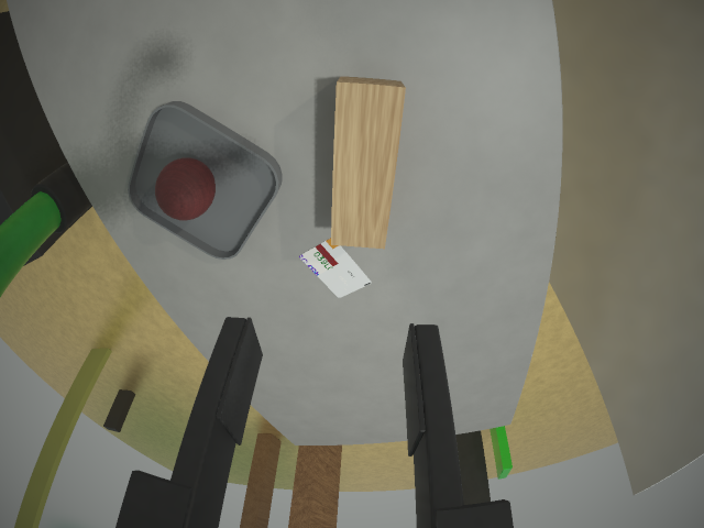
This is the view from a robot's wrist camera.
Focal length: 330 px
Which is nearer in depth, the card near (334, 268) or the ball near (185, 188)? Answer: the ball
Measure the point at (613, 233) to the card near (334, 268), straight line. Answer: about 65.5 cm
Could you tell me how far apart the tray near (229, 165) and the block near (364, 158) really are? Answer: about 15.3 cm
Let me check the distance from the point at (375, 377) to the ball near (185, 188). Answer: about 45.4 cm
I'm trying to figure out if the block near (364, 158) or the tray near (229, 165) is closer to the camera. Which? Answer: the block
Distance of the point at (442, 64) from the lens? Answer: about 25.7 cm
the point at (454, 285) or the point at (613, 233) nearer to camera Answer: the point at (454, 285)
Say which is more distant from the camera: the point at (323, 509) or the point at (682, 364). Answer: the point at (323, 509)
